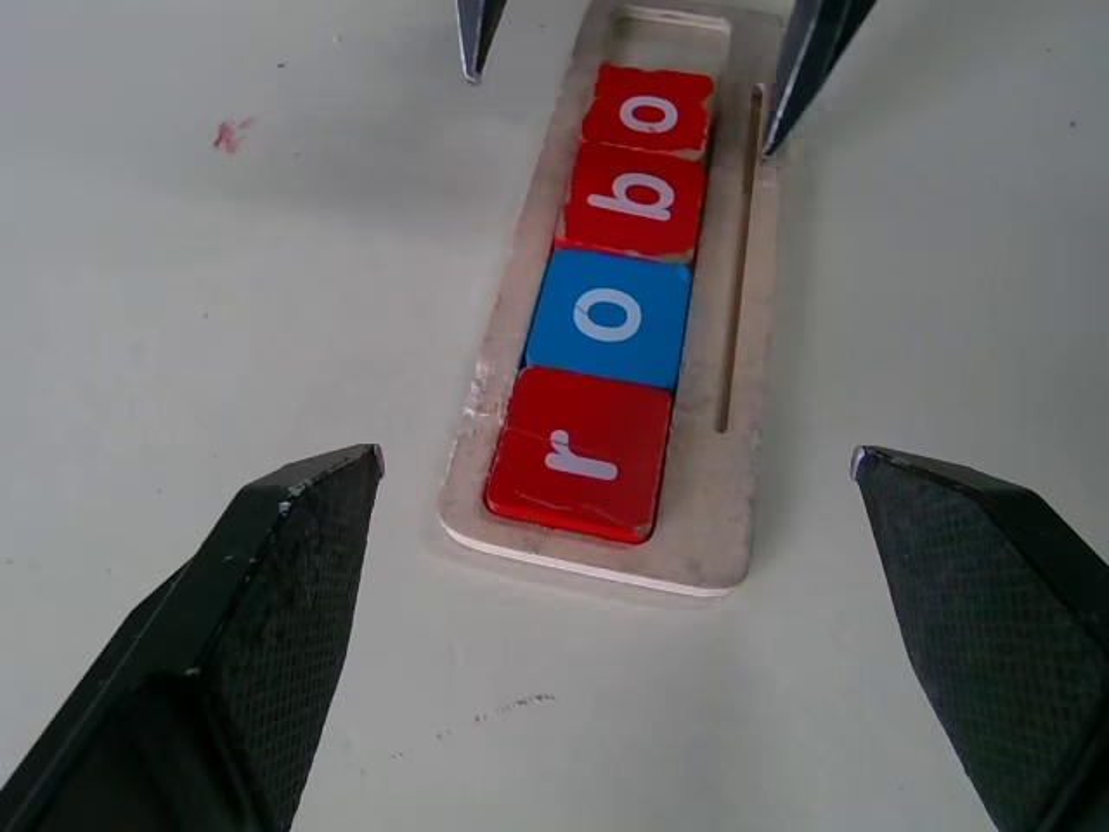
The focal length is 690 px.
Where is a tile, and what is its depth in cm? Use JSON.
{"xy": [579, 455], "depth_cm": 12.7}
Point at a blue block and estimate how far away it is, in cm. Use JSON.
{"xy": [610, 312], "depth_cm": 14.1}
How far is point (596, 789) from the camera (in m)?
0.11
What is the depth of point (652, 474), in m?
0.12
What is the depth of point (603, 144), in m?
0.16
